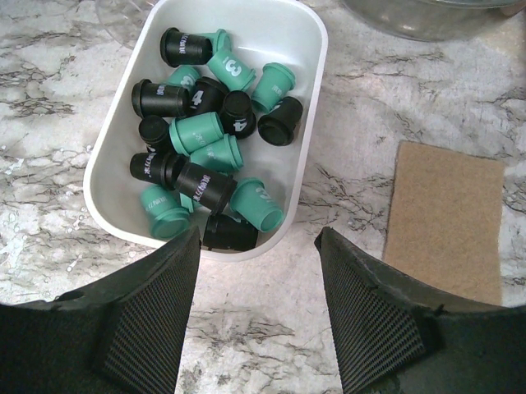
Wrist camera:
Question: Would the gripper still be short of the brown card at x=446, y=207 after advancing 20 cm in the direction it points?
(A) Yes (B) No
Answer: (B)

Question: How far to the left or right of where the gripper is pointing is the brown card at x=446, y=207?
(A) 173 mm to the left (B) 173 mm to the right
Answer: (B)

